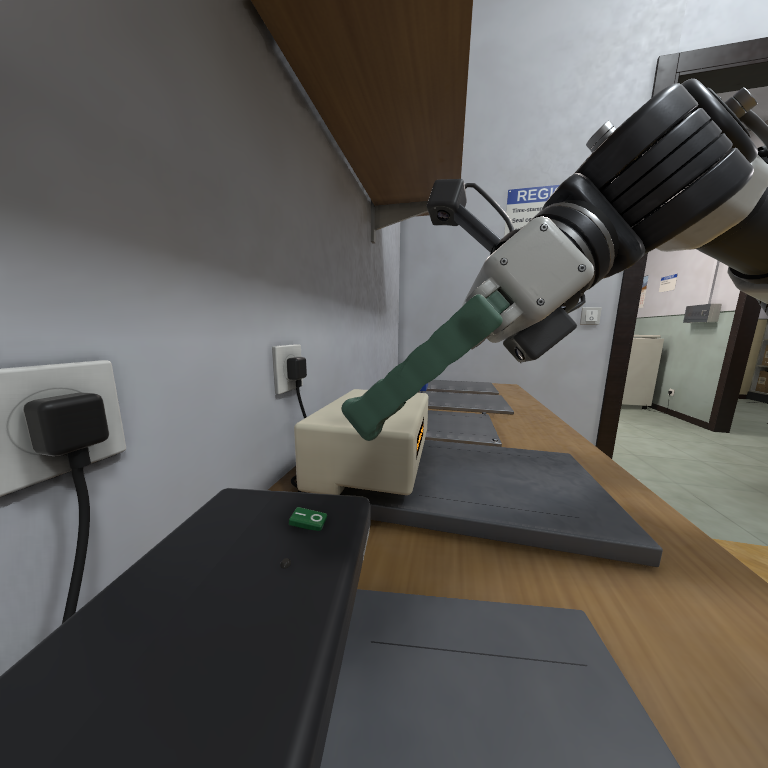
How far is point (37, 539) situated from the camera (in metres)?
0.209

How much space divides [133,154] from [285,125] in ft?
1.066

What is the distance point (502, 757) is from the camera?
0.169 meters

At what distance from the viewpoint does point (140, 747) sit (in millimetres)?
100

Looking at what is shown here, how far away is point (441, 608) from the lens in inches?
10.21

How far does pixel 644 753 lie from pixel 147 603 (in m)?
0.309

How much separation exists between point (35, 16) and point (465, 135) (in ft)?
5.371

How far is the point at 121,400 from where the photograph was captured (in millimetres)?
258

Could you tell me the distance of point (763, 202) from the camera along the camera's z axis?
0.739ft

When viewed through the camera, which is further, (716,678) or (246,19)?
(246,19)

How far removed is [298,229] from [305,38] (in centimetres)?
25.4

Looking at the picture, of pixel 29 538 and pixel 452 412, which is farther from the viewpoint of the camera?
pixel 452 412

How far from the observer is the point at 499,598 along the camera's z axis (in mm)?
286

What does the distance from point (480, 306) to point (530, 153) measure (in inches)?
66.32

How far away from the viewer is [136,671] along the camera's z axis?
0.402 ft

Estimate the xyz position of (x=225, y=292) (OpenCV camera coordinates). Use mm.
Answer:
(-210, -121, 370)

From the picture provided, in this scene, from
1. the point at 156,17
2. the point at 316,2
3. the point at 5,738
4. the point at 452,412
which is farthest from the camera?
the point at 452,412

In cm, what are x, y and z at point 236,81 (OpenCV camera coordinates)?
(-19.6, -40.1, 36.9)

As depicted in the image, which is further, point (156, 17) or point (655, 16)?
point (655, 16)

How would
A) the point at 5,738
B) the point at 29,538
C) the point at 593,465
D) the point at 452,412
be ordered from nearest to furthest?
the point at 5,738, the point at 29,538, the point at 593,465, the point at 452,412

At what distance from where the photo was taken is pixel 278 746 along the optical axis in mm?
101

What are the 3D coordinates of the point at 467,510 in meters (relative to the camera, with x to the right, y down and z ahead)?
(0.114, 0.172, 0.379)

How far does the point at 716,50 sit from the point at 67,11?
207.7 cm
